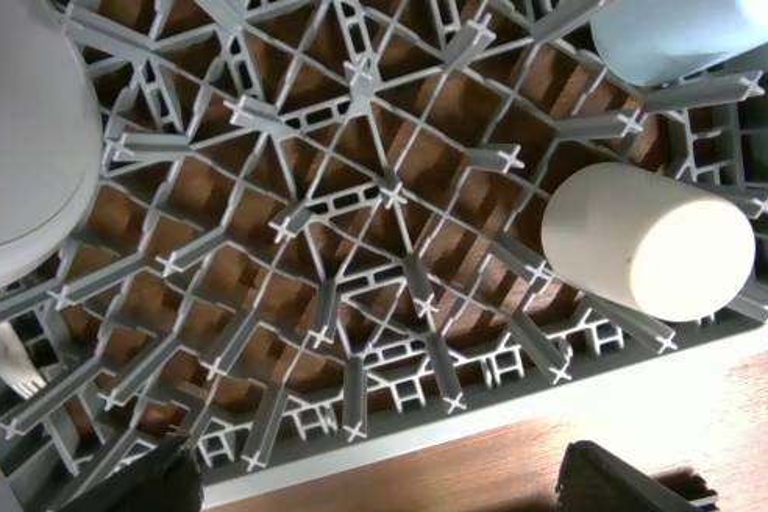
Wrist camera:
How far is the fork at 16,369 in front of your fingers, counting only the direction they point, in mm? Approx. 180 mm.
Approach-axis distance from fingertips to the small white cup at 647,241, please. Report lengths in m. Approx. 0.133 m.
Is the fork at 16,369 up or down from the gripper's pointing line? Down.
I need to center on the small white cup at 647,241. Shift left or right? Right.
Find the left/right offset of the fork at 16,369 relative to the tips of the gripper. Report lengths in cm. Left 22.2 cm.
